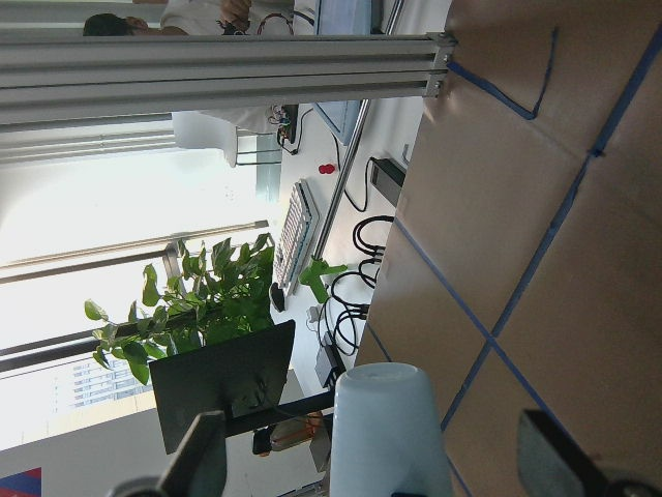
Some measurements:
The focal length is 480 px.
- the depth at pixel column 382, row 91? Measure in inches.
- 20.8 inches
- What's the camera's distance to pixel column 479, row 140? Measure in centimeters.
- 52.5 centimeters
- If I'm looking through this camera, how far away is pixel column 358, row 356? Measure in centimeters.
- 93.4 centimeters
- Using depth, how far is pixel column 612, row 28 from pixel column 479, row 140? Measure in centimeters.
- 17.4 centimeters
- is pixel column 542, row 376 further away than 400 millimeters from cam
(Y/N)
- Y
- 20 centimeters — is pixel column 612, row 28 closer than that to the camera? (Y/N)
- N
